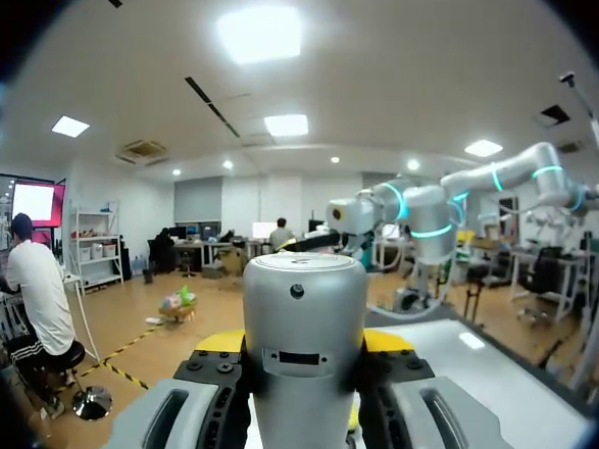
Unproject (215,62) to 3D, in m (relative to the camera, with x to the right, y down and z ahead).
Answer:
(-0.813, -1.565, 1.529)

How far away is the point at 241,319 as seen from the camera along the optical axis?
2295 mm

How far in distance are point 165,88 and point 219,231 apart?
3738 mm

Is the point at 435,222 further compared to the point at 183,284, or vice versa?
the point at 183,284

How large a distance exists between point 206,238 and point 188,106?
11.478 feet

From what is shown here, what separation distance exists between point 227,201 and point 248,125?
96.61 inches

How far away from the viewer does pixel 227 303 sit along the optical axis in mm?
2805

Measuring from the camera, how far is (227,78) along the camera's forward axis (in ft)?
5.93

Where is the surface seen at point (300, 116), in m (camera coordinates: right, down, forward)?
(0.002, -1.538, 2.815)

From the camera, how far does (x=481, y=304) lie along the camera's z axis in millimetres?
2045

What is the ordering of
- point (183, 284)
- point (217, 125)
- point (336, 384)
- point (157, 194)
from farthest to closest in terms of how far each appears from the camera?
point (157, 194)
point (183, 284)
point (217, 125)
point (336, 384)

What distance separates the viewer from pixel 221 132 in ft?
10.22

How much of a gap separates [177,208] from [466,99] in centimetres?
639.2

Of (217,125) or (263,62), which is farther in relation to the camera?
(217,125)

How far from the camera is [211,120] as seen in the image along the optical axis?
2.69 metres

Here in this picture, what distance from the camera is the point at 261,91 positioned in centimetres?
216.0

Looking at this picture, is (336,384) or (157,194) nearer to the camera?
(336,384)

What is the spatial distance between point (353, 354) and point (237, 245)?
15.935 ft

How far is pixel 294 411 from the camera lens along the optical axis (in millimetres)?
64

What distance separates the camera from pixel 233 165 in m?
4.61

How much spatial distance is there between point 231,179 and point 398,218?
16.670ft

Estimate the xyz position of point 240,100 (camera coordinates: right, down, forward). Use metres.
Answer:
(-0.740, -1.544, 2.296)

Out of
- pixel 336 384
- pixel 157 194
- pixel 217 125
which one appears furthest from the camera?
pixel 157 194
